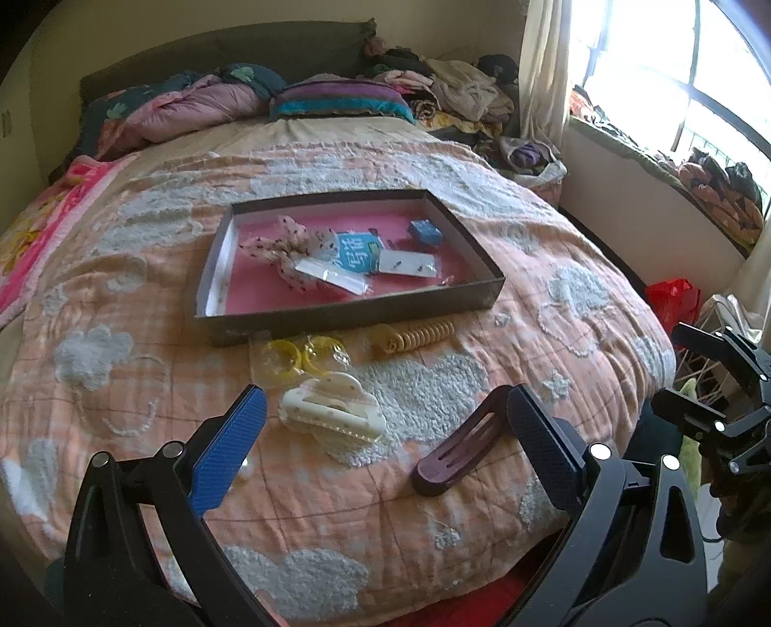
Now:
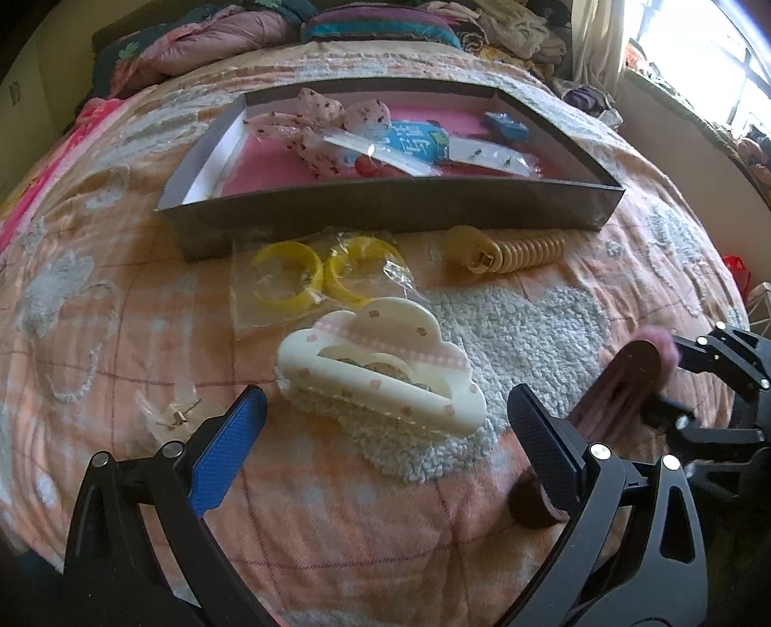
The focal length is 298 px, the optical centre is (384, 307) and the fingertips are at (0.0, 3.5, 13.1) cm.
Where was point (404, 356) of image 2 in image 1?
[344, 400]
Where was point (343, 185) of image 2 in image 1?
[308, 309]
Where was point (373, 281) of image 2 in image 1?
[328, 362]
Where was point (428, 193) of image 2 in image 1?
[359, 307]
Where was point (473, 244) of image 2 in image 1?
[386, 336]
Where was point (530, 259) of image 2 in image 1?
[425, 340]
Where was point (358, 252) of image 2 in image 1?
[319, 345]
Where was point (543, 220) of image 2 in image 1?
[442, 310]
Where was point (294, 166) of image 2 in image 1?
[275, 278]
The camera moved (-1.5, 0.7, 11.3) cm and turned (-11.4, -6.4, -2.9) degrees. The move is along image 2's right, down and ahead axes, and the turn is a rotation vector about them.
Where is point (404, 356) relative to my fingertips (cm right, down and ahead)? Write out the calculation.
In image 1: (344, 400)
Lens distortion: too large to triangulate
Estimated depth ≈ 10.5 cm
Right of the camera = (x - centre x) × depth / focal length = (404 - 384) × 10.5 / 298 = 0.7 cm
Down from the camera = (y - centre y) × depth / focal length = (356 - 307) × 10.5 / 298 = 1.7 cm
From the fingertips = (right, down, depth) - fingertips = (0.7, 1.7, 10.5) - (0.0, 3.5, 13.1) = (0.7, -1.8, -2.6) cm
Is that point where the fingertips would close? no
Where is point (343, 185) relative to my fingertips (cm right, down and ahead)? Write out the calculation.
In image 1: (308, 309)
Lens distortion: too large to triangulate
Estimated depth ≈ 12.5 cm
Right of the camera ≈ -1.8 cm
Down from the camera ≈ -5.5 cm
From the fingertips = (right, down, depth) - fingertips = (-1.8, -5.5, 12.5) - (0.0, 3.5, 13.1) = (-1.8, -9.0, -0.6) cm
Is that point where the fingertips would close? no
